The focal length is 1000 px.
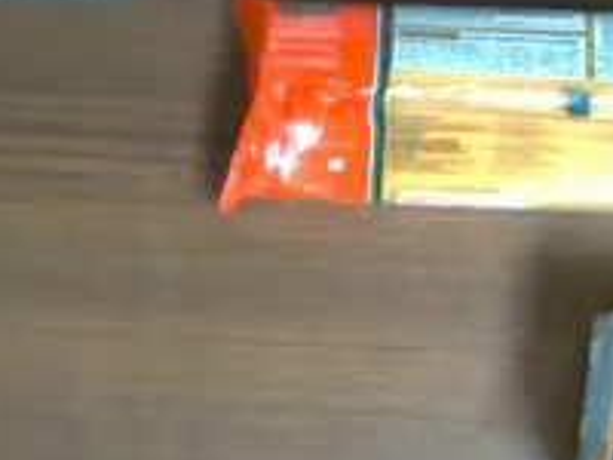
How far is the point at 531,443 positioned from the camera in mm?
411

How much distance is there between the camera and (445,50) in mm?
397

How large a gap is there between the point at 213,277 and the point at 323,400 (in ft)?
0.224

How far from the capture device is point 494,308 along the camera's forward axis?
1.374 feet

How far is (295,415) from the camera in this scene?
1.357ft

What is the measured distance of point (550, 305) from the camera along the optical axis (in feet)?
1.374

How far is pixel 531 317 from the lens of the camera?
41.8 centimetres

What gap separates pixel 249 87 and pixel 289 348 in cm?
10.9

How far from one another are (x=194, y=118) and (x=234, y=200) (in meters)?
0.047

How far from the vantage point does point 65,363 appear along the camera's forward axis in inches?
16.44

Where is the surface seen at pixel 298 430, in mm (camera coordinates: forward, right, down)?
(413, -4, 82)

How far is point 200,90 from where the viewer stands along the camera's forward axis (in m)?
0.433

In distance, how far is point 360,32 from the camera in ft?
1.311

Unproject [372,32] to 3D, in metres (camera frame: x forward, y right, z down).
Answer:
(0.399, 0.026, -0.079)

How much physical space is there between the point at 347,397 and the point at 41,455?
0.130 m

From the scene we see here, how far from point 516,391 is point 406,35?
15.0 centimetres

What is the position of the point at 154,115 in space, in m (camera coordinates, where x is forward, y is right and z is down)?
(0.432, -0.067, -0.051)

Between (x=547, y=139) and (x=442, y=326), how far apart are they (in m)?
0.087
